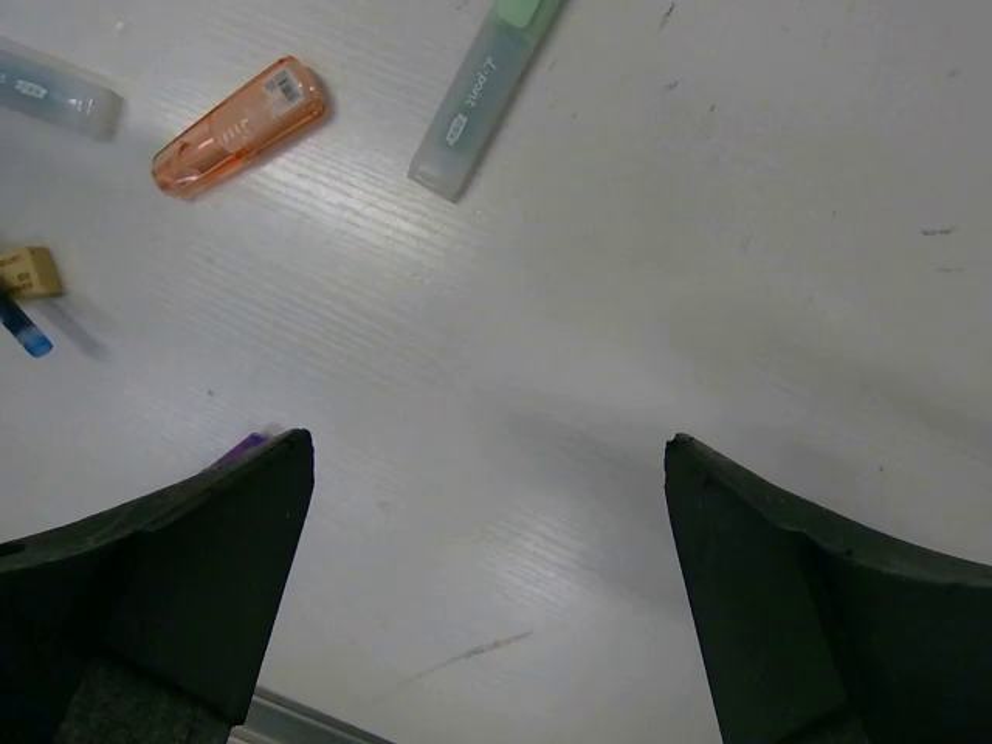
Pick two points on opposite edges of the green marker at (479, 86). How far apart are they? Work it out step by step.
Real size ~ 2.5 cm
Edges: (458, 75), (509, 102)
Apparent size = sqrt((509 - 458)**2 + (102 - 75)**2) = 58 px
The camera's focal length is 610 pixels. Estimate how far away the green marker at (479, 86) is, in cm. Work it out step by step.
Distance from the camera = focal length * real size / apparent size = 610 * 2.5 / 58 = 26.3 cm
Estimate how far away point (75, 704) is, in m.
0.07
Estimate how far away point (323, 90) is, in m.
0.27
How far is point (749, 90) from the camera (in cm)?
25.6
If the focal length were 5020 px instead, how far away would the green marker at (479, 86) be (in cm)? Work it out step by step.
Distance from the camera = focal length * real size / apparent size = 5020 * 2.5 / 58 = 216.4 cm
